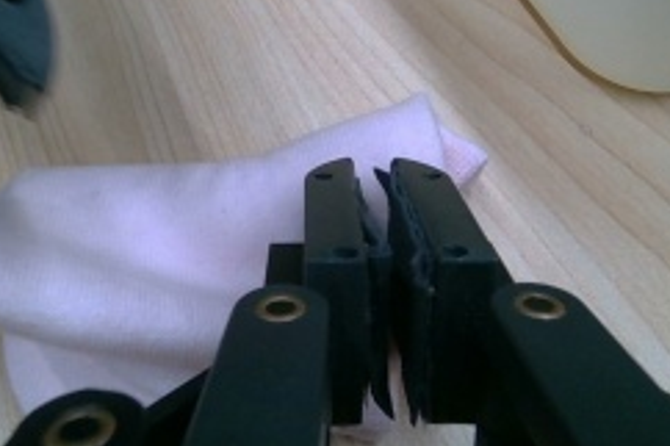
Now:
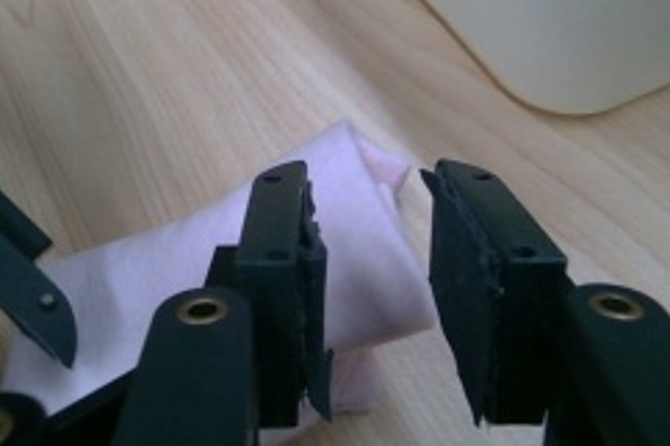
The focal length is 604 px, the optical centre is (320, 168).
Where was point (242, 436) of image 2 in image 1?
on the gripper
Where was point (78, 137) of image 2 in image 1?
[73, 56]
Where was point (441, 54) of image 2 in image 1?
[498, 7]
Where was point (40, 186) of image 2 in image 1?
hidden
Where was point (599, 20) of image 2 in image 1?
out of view
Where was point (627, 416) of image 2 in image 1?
on the gripper
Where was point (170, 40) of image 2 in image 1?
out of view
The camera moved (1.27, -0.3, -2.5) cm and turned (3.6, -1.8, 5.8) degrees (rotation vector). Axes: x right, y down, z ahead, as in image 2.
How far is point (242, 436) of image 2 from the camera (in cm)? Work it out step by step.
Match in image 1: it moves with the camera, so can't triangulate
Depth by eye ≈ 5.2 cm
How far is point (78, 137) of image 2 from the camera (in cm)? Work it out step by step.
Match in image 1: (73, 56)
Lens distortion: small
With the camera's turn undone = (73, 56) rotated by (-3.6, 1.8, -5.8) degrees = (89, 120)
Shift in y = 120 - 137 = -17 px
Pixels from centre = 120 - 168 = -48 px
Depth = (focal length · move down - pixels from centre · move ahead) / shift = (604 · (-0.3) - (-48) · (-2.5)) / (-17) = (-181.2 - 120) / (-17) = -301.2 / (-17) = 17.7 cm
